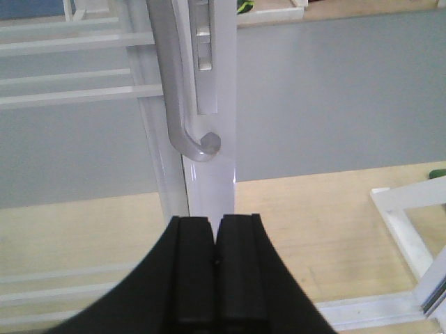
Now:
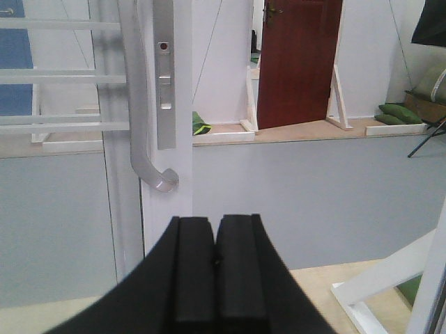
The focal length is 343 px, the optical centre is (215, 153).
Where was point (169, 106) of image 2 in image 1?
[209, 67]
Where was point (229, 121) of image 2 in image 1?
out of view
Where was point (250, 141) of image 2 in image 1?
[298, 20]
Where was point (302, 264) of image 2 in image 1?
[342, 166]
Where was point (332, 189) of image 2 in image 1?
[387, 81]
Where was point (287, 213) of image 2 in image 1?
[332, 110]
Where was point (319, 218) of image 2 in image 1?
[367, 116]
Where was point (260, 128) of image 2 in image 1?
[310, 1]
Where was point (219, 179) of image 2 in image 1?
[261, 69]
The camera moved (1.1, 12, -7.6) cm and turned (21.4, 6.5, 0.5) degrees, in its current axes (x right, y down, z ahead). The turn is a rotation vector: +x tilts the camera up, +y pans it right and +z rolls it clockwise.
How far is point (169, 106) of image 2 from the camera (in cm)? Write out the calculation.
In image 1: (209, 67)
Lens distortion: small
With the camera's turn undone = (209, 67) rotated by (-21.4, -6.5, -0.5) degrees = (170, 197)
Parallax in y = 197 - 106 = 91 px
Pixels from centre = 197 - 153 = 44 px
Depth = (focal length * move down - pixels from centre * move ahead) / parallax = (343 * 12 - 44 * (-7.6)) / 91 = (4116 - (-334.4)) / 91 = 4450.4 / 91 = 48.9 cm
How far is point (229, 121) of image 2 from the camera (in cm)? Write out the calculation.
In image 1: out of view, so can't triangulate
Depth by eye ~ 330.7 cm
